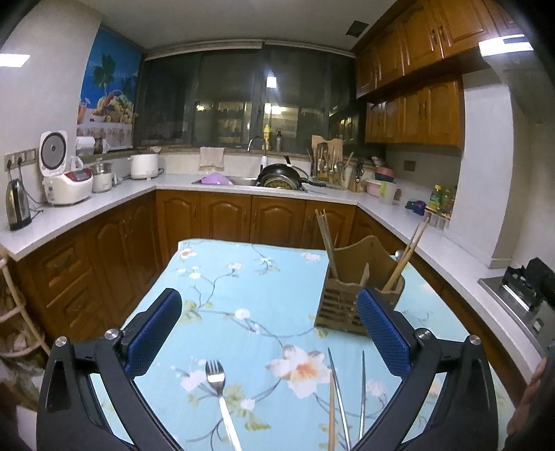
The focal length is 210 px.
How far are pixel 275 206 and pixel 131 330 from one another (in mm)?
1349

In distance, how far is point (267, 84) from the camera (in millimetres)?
1737

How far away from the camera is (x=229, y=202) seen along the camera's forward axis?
1.394 metres

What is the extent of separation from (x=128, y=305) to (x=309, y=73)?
2468 millimetres

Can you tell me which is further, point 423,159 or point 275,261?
point 423,159

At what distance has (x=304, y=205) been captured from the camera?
1387 millimetres

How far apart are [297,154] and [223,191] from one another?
0.772m

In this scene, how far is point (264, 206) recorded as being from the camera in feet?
4.585

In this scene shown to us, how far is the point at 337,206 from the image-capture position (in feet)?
4.531

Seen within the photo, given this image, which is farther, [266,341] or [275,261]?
[275,261]

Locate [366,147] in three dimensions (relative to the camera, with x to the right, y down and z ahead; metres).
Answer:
(0.992, -0.799, 1.873)

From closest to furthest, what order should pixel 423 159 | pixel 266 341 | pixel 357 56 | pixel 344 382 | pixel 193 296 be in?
pixel 344 382 → pixel 266 341 → pixel 193 296 → pixel 423 159 → pixel 357 56

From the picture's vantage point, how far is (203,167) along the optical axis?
1837 millimetres

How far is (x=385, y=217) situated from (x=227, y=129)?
160.3 cm

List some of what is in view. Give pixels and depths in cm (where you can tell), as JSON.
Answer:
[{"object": "metal fork", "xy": [217, 385], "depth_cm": 24.6}, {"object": "kettle", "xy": [17, 205]}, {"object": "stove", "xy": [520, 295]}, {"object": "utensil rack", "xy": [326, 162], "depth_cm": 162.6}, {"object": "rice cooker", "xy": [66, 183]}, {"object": "wooden chopstick", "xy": [332, 413]}]

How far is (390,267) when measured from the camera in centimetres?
36.1

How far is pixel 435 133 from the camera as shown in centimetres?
81.0

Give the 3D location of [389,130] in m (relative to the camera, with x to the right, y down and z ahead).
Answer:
(0.938, -0.740, 1.318)
